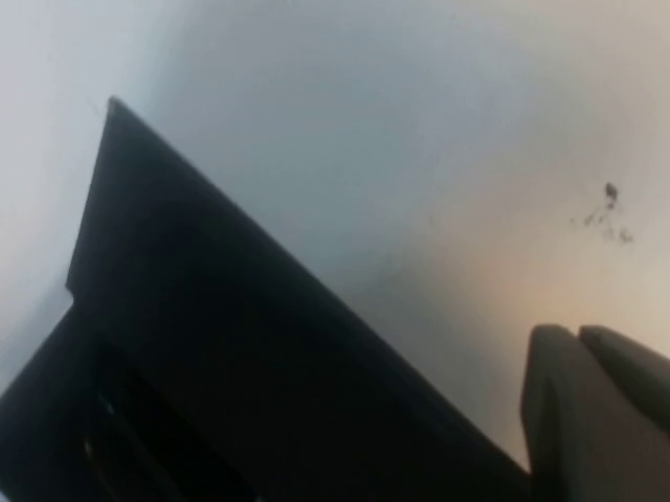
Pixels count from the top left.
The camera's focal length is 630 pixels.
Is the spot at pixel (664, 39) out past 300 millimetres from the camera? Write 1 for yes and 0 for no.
0

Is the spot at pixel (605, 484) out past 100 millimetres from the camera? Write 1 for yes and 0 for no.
0

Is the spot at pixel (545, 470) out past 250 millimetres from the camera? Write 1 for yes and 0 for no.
0

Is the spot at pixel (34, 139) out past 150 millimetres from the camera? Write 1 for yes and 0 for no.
1

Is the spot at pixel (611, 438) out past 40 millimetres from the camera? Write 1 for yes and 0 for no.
1

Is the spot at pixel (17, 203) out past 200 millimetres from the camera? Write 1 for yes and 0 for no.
1

